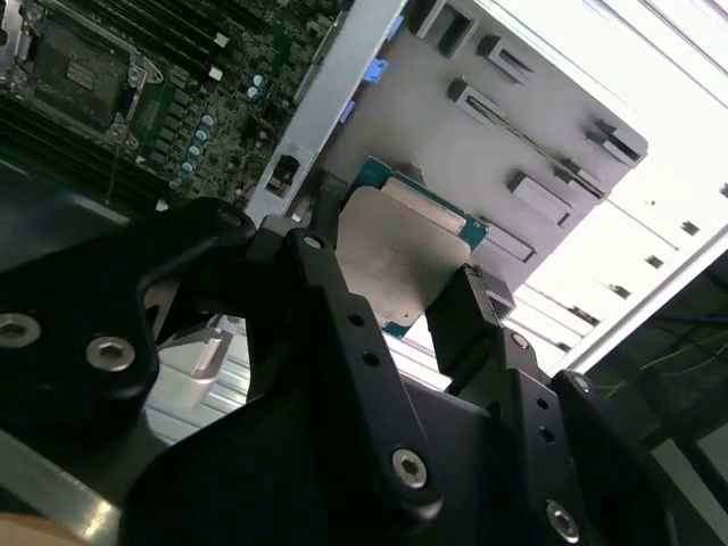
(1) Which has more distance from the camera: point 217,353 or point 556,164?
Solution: Point 556,164.
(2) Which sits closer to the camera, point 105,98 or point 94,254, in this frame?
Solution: Point 94,254.
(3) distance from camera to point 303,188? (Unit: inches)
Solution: Approximately 14.6 inches.
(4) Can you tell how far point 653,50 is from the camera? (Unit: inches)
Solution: Approximately 12.9 inches.
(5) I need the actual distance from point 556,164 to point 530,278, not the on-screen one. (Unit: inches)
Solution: Approximately 4.5 inches.
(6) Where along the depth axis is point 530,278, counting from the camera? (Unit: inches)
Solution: Approximately 16.7 inches.
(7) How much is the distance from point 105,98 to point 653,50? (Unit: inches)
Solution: Approximately 15.9 inches.
